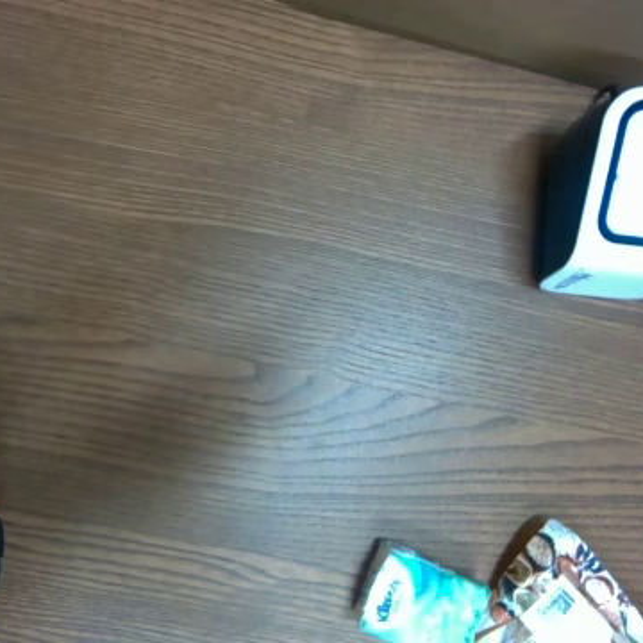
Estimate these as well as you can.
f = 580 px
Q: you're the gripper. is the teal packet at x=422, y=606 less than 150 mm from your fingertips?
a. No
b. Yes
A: a
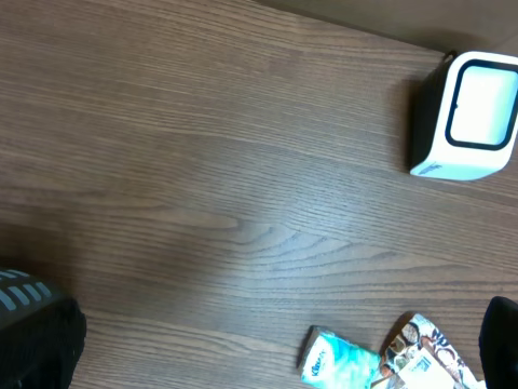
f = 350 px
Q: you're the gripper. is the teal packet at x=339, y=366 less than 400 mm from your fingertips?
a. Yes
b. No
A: a
